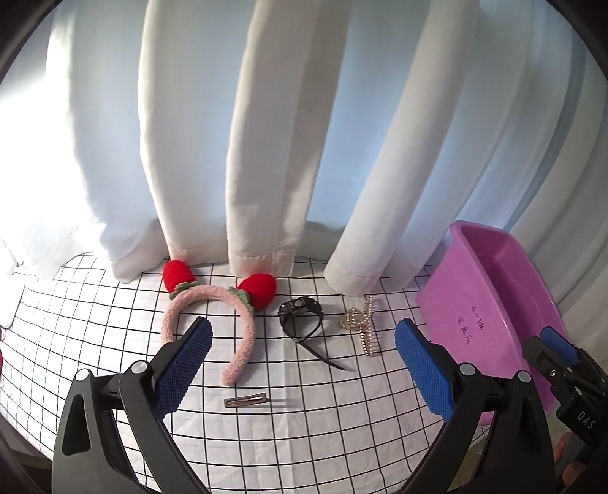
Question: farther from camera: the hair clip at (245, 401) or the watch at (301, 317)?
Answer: The watch.

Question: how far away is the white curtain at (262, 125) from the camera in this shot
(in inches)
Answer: ~7.9 in.

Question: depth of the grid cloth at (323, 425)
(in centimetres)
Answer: ~25.8 cm.

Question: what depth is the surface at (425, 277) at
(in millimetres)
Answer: ~487 mm.

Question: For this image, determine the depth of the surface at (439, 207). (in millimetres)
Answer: ~316 mm.

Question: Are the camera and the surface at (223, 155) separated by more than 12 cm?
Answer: Yes.

